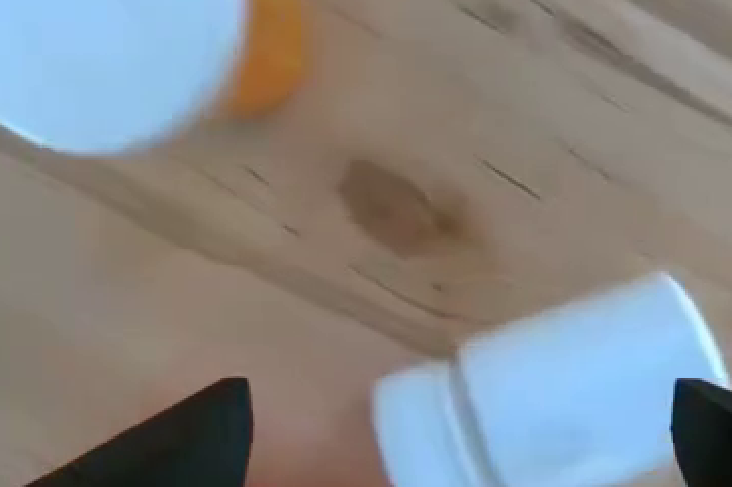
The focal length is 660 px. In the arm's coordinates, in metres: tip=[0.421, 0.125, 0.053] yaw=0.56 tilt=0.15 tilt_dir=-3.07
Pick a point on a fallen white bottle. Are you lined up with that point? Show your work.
Fallen white bottle: pixel (551, 421)
Going straight down, the gripper lands at: (479, 331)
Gap right in the image ≈ 0.016 m
Gap up in the image ≈ -0.015 m
Image right, in the arm's axes = (cos(yaw), sin(yaw)) = (cos(0.56), sin(0.56)) = (0.847, 0.531)
Image up, in the arm's axes = (-sin(yaw), cos(yaw)) = (-0.531, 0.847)
Move = gap right * image right + gap up * image up = 0.016 * (0.847, 0.531) + (-0.015) * (-0.531, 0.847) = (0.022, -0.004) m
Target = tip + move = (0.421, 0.125) + (0.022, -0.004) = (0.443, 0.121) m
Length of the move = sqrt(0.022^2 + (-0.004)^2) = 0.022 m
Lined up (within 0.02 m)? 0.022 >= 0.02, so no
